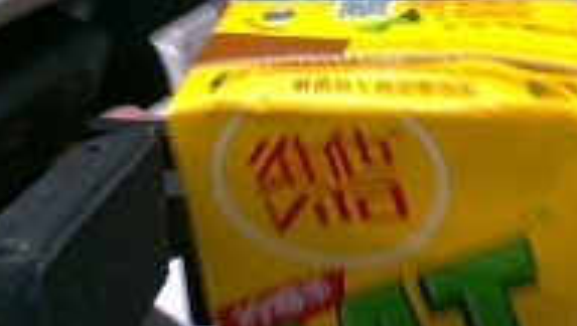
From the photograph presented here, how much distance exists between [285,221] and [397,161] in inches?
0.87

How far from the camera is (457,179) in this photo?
0.100 meters

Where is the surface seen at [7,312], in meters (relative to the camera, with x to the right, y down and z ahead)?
(-0.027, 0.014, 0.067)

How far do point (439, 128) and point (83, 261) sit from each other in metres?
0.053

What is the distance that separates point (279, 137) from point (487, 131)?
0.032 m

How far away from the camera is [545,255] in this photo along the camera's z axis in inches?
4.06

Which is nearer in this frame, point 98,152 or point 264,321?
point 98,152

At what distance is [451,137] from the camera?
9.7 cm

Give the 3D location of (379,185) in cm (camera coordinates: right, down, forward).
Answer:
(1.4, 0.4, 10.3)

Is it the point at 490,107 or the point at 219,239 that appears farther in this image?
the point at 219,239

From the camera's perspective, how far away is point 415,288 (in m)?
0.111

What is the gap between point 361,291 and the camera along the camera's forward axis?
114 mm

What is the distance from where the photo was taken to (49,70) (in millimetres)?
127

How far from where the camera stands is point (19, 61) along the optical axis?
125 mm

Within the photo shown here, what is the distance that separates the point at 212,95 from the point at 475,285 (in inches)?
2.11

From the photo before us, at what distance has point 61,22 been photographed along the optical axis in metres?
0.138

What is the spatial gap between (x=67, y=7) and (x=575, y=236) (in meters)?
0.111

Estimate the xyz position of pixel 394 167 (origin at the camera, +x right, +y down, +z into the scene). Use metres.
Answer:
(0.017, 0.001, 0.102)

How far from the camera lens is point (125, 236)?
0.270 ft
